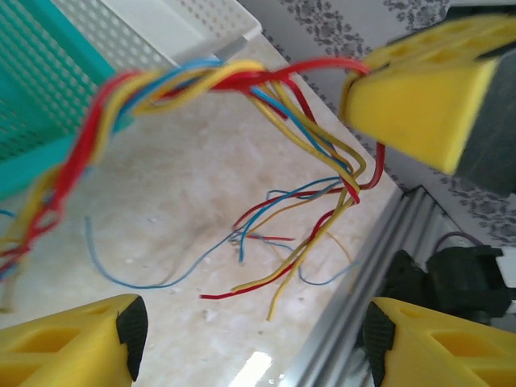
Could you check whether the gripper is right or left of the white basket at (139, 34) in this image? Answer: right
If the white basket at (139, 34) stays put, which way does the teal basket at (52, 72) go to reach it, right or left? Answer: right
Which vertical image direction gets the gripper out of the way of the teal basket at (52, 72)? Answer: down
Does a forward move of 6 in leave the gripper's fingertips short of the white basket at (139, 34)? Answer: Yep
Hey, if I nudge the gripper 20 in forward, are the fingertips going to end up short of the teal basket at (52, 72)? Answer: Nope
